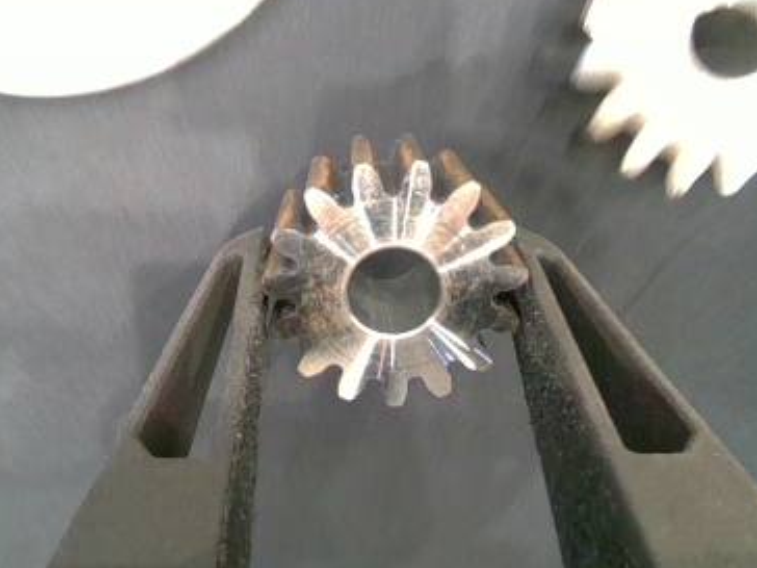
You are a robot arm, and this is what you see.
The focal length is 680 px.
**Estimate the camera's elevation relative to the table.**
6 in

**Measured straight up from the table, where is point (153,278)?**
0 in

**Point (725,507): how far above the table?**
4 in

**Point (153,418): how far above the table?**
3 in

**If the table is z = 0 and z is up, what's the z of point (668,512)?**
4 in

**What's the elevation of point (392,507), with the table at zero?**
0 in

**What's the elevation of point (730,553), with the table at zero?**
4 in

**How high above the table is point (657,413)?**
3 in

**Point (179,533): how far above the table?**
4 in

